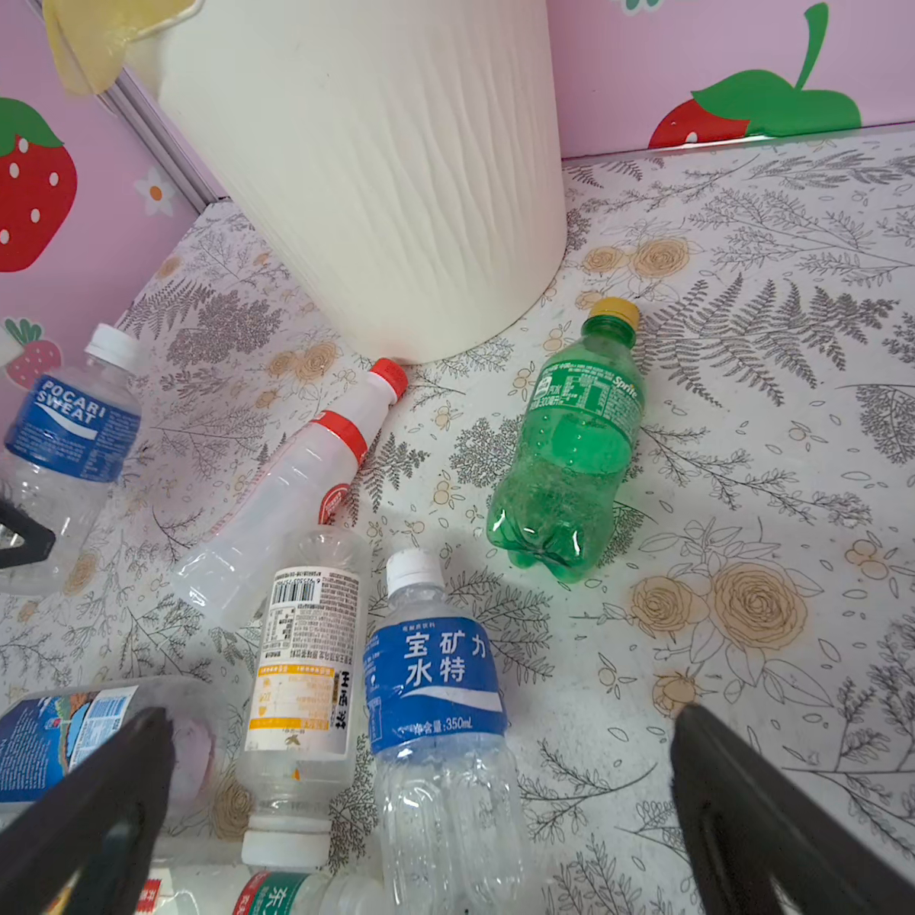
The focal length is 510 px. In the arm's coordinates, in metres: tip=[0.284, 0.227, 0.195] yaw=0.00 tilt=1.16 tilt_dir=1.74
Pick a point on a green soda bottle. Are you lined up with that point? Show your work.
Green soda bottle: at (569, 459)
Where the gripper would land if it went straight down: (567, 815)
Gap right in the image ≈ 0.035 m
Gap up in the image ≈ 0.133 m
Image right, in the arm's axes = (cos(yaw), sin(yaw)) = (cos(0.00), sin(0.00)) = (1.000, 0.000)
Image up, in the arm's axes = (-sin(yaw), cos(yaw)) = (0.000, 1.000)
Move = gap right * image right + gap up * image up = 0.035 * (1.000, 0.000) + 0.133 * (0.000, 1.000) = (0.035, 0.133) m
Goal = tip + move = (0.284, 0.227) + (0.035, 0.133) = (0.319, 0.360) m
Distance to move = sqrt(0.035^2 + 0.133^2) = 0.138 m
Lined up (within 0.02 m)? 0.138 >= 0.02, so no
